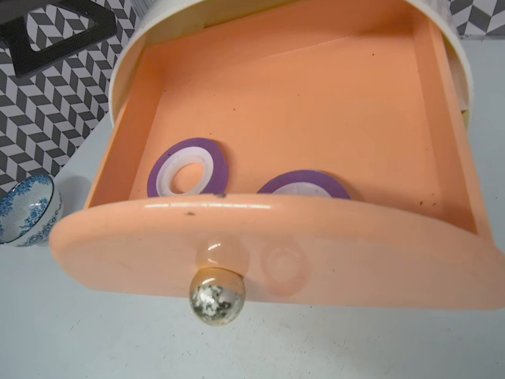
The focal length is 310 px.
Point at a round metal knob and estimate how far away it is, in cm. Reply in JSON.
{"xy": [215, 295], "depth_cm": 11.5}
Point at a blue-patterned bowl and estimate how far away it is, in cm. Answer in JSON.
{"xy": [25, 211], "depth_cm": 52.1}
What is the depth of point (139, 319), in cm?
36.2
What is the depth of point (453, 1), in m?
0.415
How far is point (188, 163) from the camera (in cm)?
19.2
